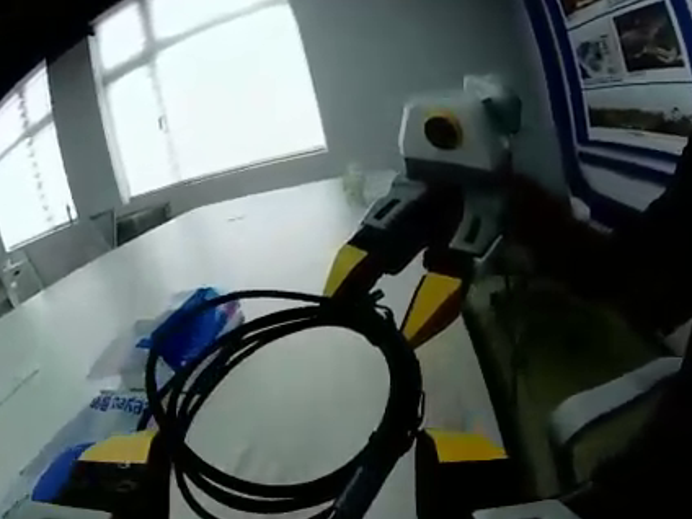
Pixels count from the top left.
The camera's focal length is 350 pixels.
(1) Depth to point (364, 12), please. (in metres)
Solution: 1.79m.
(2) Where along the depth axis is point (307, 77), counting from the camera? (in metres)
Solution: 2.03m.
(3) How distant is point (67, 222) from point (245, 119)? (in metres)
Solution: 2.17m.
